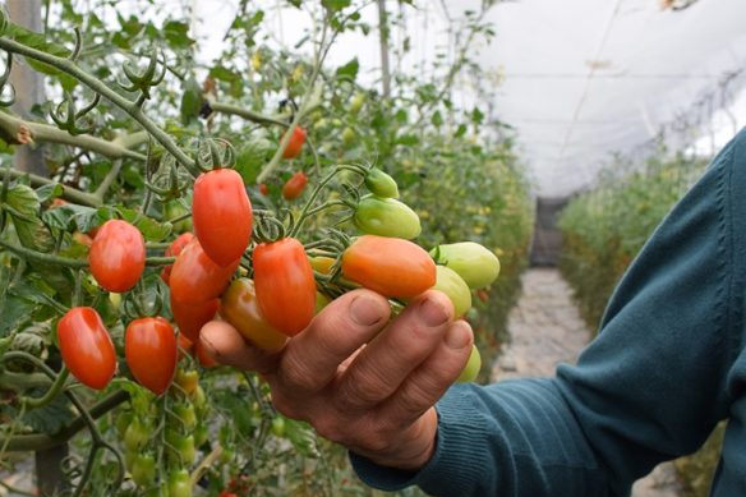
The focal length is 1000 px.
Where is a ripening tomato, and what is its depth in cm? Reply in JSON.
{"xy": [388, 266], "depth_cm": 46.8}
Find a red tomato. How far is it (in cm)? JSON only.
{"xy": [285, 285], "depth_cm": 45.9}
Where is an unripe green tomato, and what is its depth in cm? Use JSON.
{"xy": [386, 217], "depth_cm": 50.5}
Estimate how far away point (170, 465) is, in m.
0.76
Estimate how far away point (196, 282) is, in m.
0.49
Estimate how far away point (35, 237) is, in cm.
53.2
